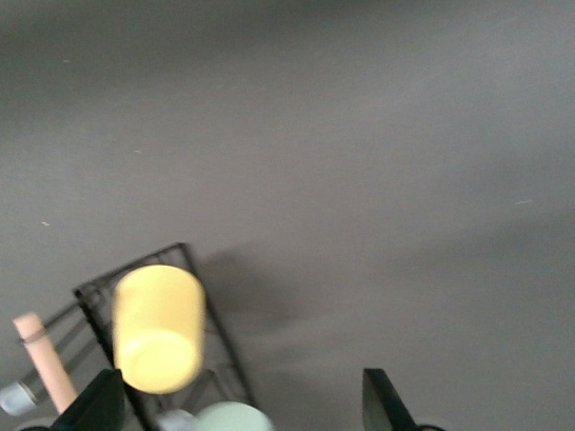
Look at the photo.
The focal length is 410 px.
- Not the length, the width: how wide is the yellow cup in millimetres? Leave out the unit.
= 66
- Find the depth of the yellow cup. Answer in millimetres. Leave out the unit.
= 315
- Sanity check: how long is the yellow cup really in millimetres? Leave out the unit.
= 105
